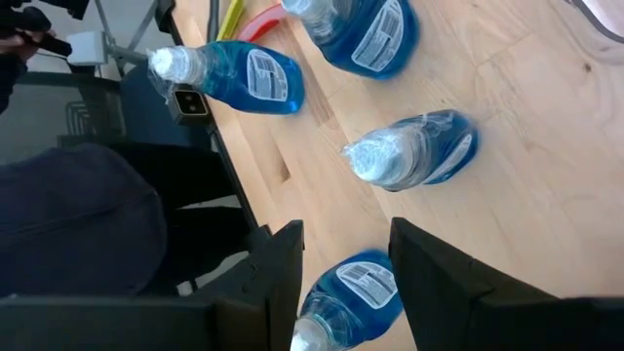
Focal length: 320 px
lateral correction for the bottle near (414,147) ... right
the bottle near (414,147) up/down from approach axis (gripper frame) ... 1.3cm up
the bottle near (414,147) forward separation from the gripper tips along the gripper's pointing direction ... 6.6cm
